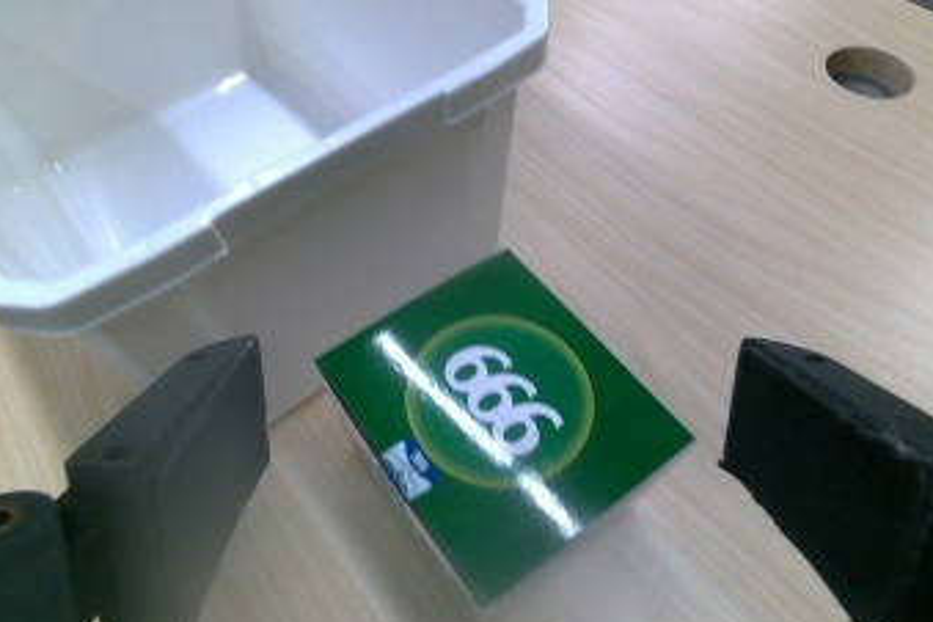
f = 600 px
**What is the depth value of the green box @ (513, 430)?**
6.5 inches

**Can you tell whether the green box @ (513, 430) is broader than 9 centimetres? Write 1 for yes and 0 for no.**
0

